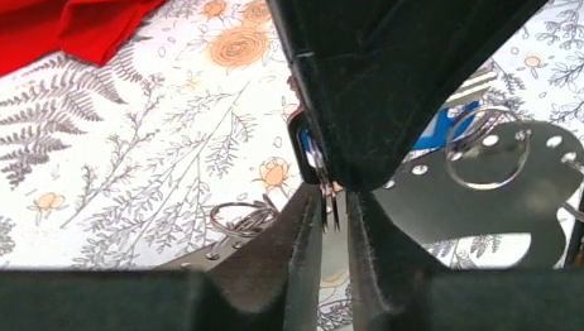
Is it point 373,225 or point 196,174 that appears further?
point 196,174

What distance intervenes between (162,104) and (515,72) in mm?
222

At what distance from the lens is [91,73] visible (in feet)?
1.300

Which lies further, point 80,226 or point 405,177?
point 80,226

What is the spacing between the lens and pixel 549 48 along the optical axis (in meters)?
0.316

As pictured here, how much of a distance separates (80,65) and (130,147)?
104 millimetres

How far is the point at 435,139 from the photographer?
0.291 metres

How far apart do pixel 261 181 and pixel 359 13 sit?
20.9 centimetres

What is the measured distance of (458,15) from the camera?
10.4cm

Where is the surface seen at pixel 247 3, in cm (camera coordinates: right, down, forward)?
(-3.3, -12.4, 41.0)

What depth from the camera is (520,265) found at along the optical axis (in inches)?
9.48

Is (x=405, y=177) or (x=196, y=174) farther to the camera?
(x=196, y=174)

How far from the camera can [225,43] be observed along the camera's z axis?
1.262 ft

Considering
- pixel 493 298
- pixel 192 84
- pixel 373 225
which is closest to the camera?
pixel 493 298

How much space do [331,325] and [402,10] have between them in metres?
0.176

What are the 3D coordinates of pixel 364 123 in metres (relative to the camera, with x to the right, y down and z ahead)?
(0.016, -0.009, 0.116)

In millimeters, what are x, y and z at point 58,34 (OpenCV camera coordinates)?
(-170, -97, 409)

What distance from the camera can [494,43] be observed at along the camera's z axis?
0.105 meters

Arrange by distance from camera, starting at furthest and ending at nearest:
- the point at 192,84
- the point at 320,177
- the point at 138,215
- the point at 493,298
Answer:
the point at 192,84 → the point at 138,215 → the point at 320,177 → the point at 493,298

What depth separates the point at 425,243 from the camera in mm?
258

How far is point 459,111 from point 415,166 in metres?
0.045

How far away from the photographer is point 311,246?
0.322ft

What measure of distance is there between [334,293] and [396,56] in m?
0.167
